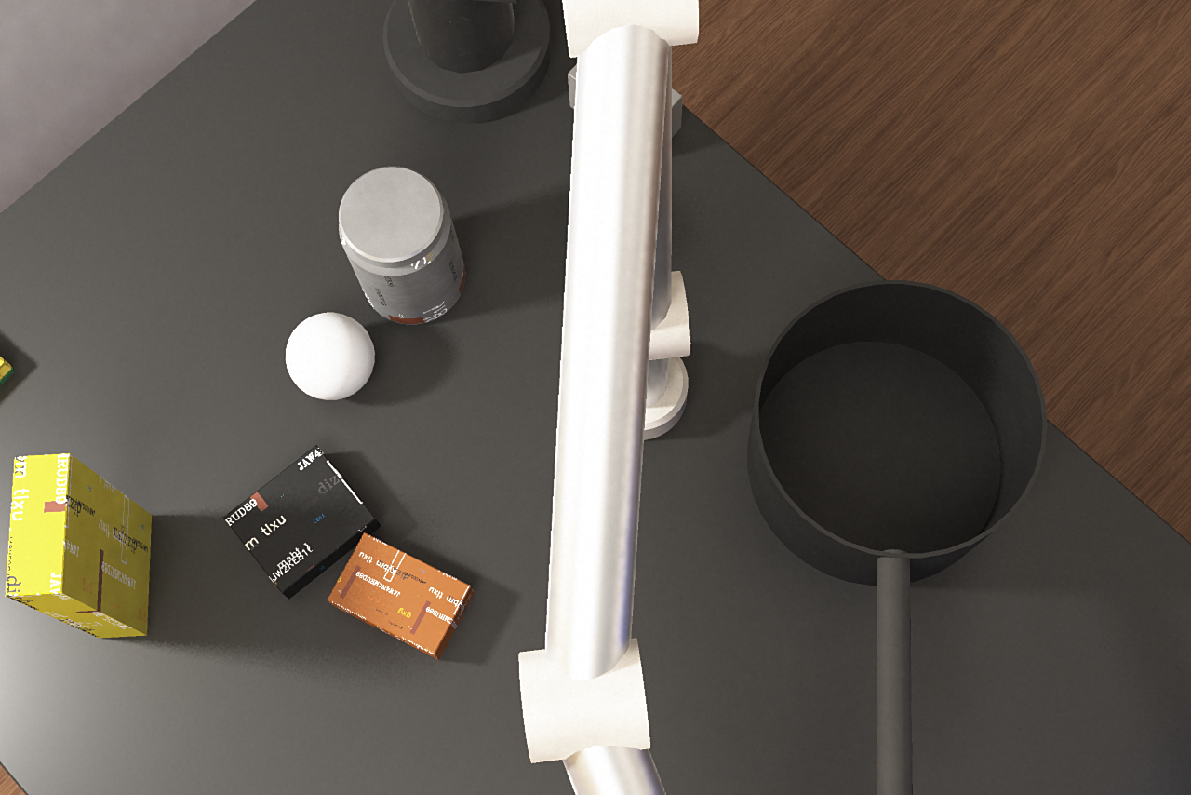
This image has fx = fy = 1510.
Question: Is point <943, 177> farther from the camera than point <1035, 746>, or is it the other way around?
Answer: Point <943, 177>.

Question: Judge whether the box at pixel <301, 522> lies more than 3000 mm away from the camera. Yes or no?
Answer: No.

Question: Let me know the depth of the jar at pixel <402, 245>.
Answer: 1070 mm.

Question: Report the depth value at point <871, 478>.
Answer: 1134 mm.

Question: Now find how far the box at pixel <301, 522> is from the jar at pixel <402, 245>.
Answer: 220 mm.

